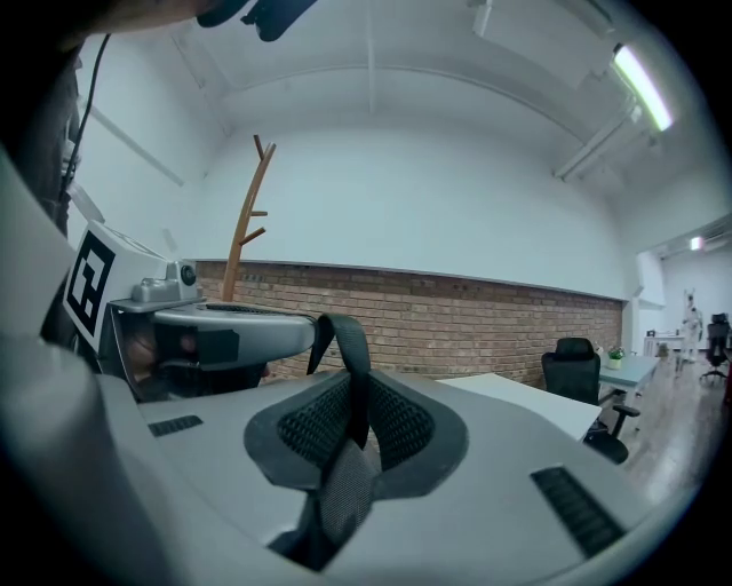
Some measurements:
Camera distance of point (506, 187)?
1113 millimeters
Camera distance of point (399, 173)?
1136 millimeters
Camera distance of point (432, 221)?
1076 millimeters
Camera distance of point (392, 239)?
1068 millimeters
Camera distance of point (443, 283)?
1156 millimeters
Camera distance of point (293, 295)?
1188 millimeters
